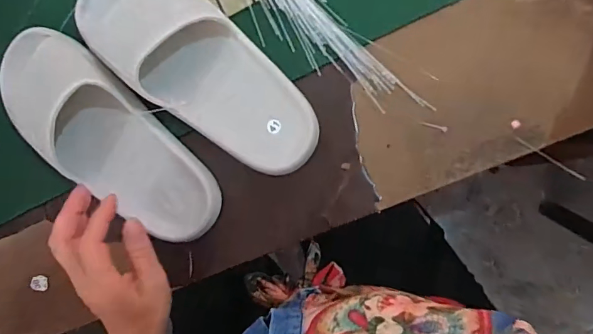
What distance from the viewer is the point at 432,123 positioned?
1.301ft

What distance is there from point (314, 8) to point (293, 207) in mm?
183

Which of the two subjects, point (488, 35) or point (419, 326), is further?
point (488, 35)

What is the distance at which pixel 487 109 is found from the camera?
1.287 ft

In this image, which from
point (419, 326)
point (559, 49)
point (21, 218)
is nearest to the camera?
point (419, 326)

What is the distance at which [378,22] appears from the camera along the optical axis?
1.411ft

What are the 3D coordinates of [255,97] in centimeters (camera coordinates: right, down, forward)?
(-3.9, -6.3, 39.7)

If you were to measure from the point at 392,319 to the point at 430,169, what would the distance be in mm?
169

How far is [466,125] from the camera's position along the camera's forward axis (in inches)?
15.51

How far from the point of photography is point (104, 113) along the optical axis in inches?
16.07

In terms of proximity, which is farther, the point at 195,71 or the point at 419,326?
the point at 195,71

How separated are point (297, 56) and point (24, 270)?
0.36m

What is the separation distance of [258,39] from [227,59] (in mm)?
38

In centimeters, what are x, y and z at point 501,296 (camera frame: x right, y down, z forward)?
(40.6, 26.1, 89.1)

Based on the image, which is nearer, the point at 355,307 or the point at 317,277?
the point at 355,307

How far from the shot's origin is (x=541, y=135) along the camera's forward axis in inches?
15.27

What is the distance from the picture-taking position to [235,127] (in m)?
0.40

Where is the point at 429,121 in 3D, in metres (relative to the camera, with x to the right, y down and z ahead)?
(0.116, -0.039, 0.397)

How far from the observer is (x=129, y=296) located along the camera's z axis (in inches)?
12.41

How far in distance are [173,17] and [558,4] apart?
31.6 cm

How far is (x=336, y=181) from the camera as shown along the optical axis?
0.40 m

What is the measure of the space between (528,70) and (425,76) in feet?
0.27

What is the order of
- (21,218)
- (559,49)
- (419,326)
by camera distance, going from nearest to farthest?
1. (419,326)
2. (559,49)
3. (21,218)
